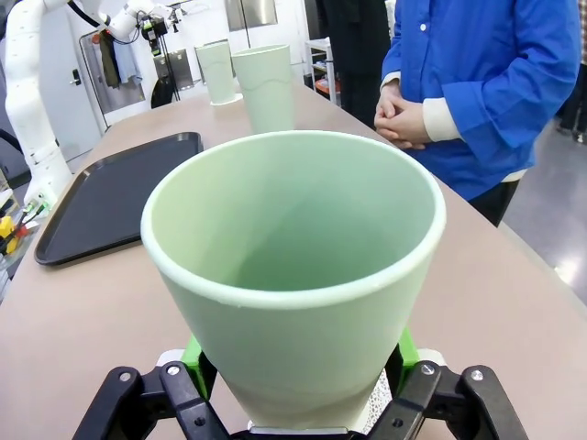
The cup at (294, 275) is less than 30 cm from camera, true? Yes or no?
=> yes
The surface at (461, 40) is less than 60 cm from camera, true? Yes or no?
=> yes
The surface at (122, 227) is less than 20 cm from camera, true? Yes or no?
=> no
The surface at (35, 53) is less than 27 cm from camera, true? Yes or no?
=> no
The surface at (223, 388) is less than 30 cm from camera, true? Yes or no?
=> yes
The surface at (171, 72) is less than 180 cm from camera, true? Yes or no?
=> no
